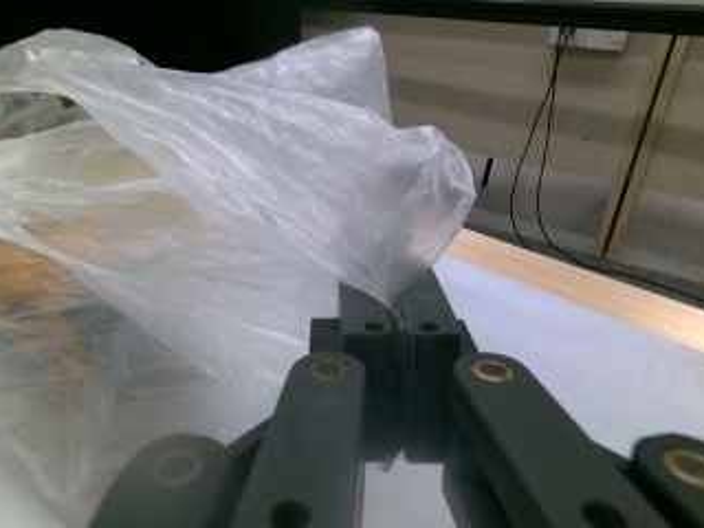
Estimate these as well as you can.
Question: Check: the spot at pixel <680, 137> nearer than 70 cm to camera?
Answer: No

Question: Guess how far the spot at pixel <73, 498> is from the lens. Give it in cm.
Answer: Approximately 21.4 cm

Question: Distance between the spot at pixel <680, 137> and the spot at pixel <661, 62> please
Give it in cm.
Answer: Approximately 19.8 cm

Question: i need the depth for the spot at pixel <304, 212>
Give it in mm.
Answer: Approximately 132 mm

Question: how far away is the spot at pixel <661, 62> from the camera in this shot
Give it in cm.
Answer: Approximately 117.5 cm

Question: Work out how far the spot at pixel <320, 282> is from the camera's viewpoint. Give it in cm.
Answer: Approximately 13.5 cm

